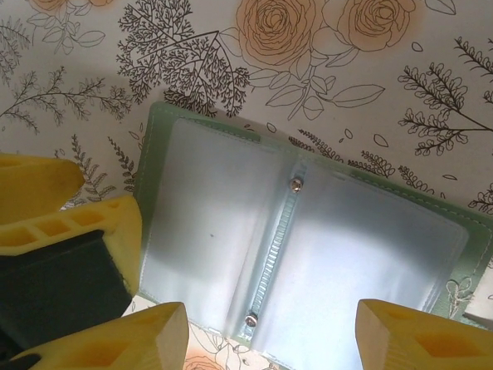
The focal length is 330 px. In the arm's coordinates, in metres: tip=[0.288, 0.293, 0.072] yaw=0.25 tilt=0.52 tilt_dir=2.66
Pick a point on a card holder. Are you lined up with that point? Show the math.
Card holder: at (268, 235)
Where the gripper would land: (320, 258)
Gap right in the image ≈ -0.026 m
Gap up in the image ≈ 0.009 m
Image right, in the arm's axes = (cos(yaw), sin(yaw)) = (cos(0.25), sin(0.25)) = (0.969, 0.247)
Image up, in the arm's axes = (-sin(yaw), cos(yaw)) = (-0.247, 0.969)
Move = gap right * image right + gap up * image up = -0.026 * (0.969, 0.247) + 0.009 * (-0.247, 0.969) = (-0.027, 0.002) m
New position = tip + move = (0.288, 0.293) + (-0.027, 0.002) = (0.261, 0.295) m
Length of the move = sqrt((-0.027)^2 + 0.002^2) = 0.027 m
Lined up (within 0.02 m)? 0.027 >= 0.02, so no
